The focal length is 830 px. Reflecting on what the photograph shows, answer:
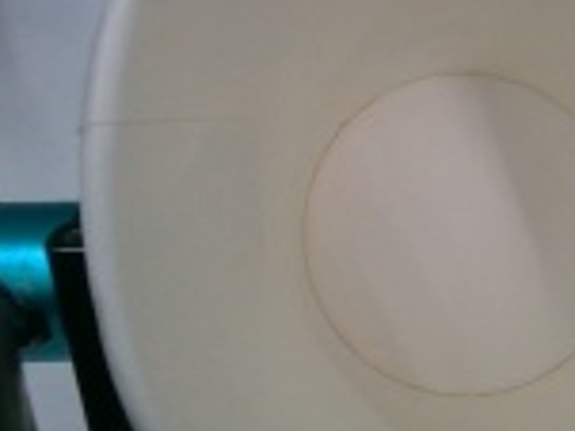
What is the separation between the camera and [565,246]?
103 millimetres

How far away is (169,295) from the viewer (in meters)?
0.074

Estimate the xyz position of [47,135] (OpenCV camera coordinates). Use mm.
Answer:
(-69, -24, 263)

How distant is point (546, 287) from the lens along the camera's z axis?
0.104 metres

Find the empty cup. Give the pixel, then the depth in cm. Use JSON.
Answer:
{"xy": [504, 204], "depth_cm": 10.5}

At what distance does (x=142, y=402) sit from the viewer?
0.068m

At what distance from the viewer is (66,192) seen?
252 millimetres

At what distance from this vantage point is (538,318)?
104mm

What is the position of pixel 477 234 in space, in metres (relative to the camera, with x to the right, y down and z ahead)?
(0.025, 0.003, 0.106)

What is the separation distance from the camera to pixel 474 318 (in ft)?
0.345

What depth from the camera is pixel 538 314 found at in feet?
0.340
